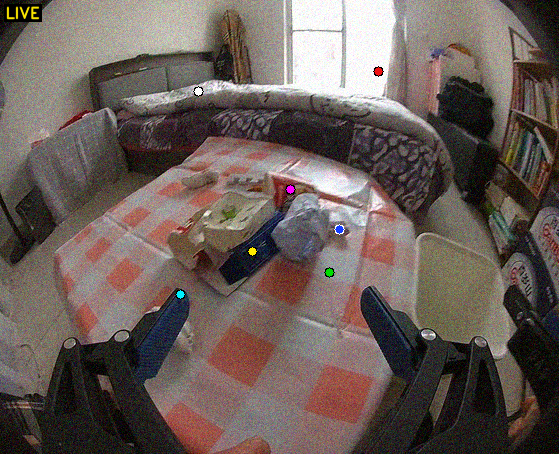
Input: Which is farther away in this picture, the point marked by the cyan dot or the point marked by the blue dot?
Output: point marked by the blue dot
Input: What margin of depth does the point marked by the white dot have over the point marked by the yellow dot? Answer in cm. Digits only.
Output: 116.2
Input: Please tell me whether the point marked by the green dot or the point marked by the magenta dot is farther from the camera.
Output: point marked by the magenta dot
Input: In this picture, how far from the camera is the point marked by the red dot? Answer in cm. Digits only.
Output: 177.3
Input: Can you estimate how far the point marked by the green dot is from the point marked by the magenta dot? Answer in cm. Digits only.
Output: 16.0
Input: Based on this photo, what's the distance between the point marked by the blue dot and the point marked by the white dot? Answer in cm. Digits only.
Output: 177.4
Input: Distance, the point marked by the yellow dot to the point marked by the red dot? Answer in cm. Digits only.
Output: 270.6
